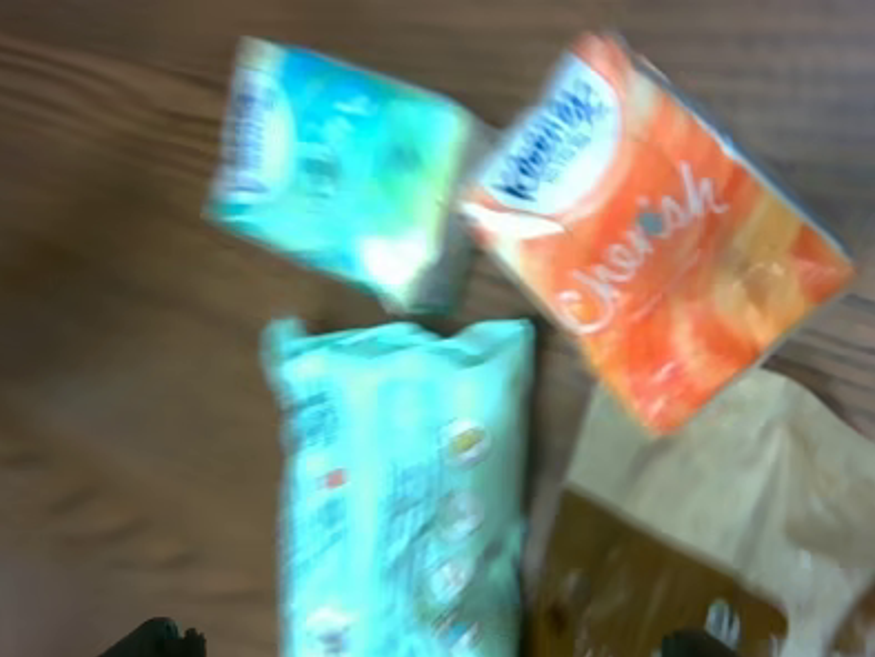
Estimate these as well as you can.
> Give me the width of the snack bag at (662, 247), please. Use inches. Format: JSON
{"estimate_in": 2.0}
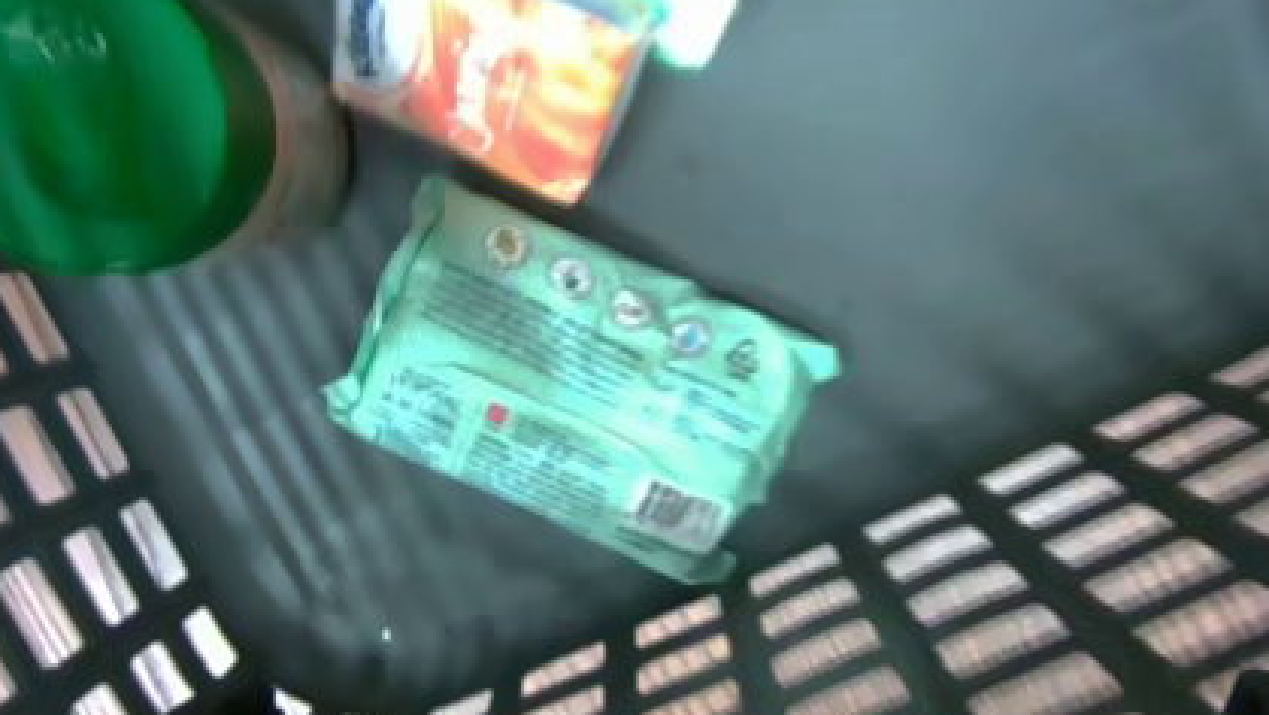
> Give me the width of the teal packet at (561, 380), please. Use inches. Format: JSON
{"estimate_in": 3.0}
